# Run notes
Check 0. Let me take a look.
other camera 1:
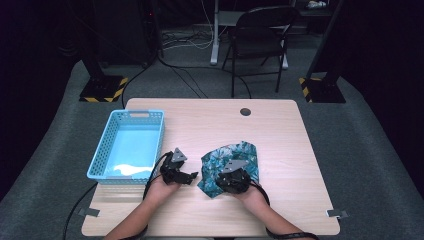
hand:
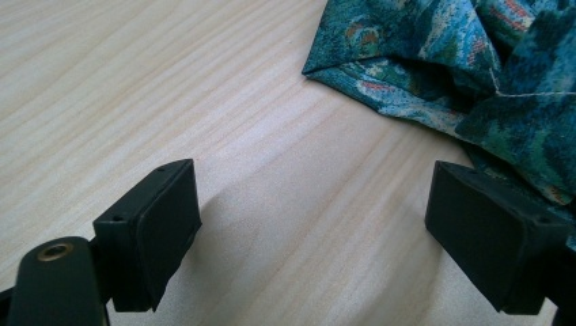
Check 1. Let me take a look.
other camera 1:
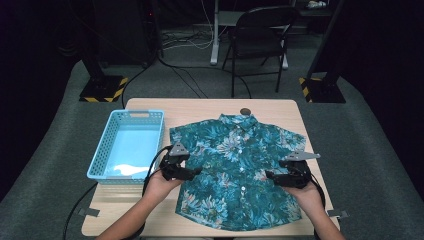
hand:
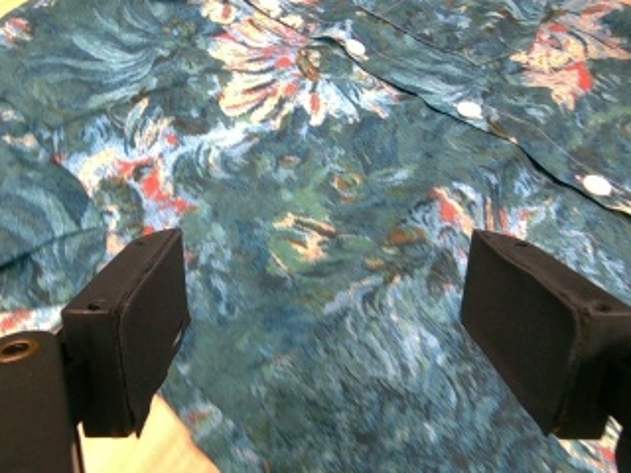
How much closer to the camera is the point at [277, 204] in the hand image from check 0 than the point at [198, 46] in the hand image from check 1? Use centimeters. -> 14.7 cm
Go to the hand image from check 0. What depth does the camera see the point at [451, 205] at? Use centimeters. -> 8.3 cm
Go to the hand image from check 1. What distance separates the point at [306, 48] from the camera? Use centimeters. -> 26.2 cm
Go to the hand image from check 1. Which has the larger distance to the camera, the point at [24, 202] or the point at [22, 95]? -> the point at [22, 95]
